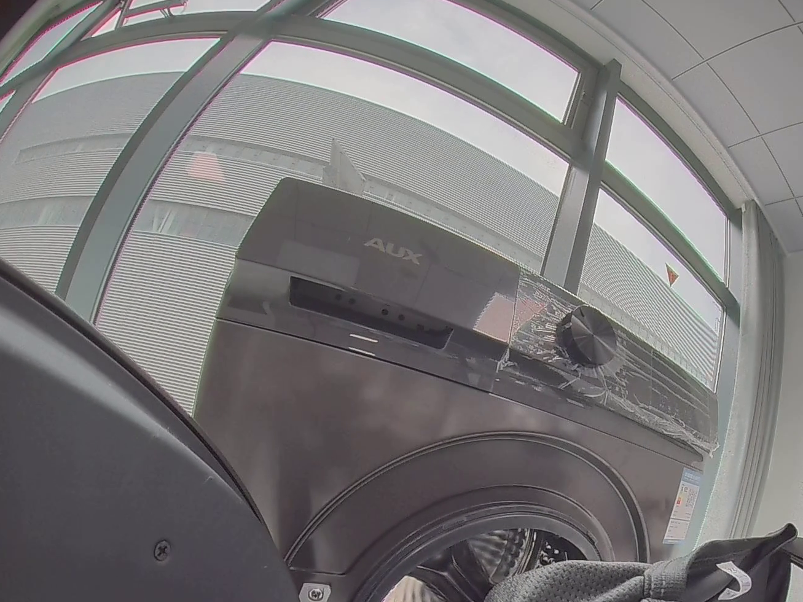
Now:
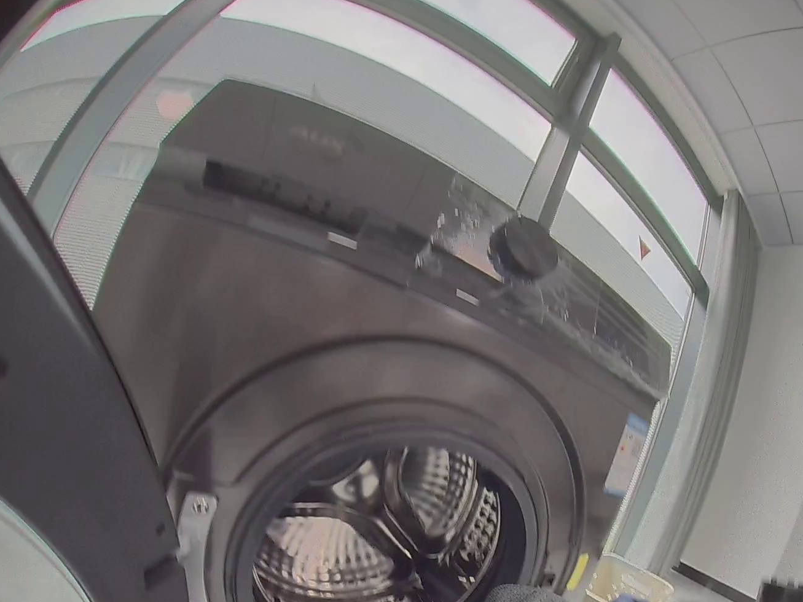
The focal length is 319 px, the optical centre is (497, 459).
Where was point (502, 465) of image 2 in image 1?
[574, 533]
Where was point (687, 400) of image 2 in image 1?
[729, 421]
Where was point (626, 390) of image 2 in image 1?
[680, 448]
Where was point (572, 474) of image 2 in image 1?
[635, 532]
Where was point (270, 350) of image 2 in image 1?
[373, 459]
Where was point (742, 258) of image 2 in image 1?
[768, 269]
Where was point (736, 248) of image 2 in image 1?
[761, 260]
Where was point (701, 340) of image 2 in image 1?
[738, 359]
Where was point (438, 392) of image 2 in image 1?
[519, 478]
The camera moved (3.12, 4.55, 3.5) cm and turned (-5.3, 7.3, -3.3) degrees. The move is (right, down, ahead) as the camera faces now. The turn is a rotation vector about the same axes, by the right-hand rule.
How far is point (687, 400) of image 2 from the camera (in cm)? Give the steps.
Same point in image 1: (729, 421)
Lens distortion: too large to triangulate
Depth ≈ 176.9 cm
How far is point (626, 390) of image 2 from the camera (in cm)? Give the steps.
Same point in image 1: (680, 448)
Lens distortion: too large to triangulate
Depth ≈ 37.2 cm
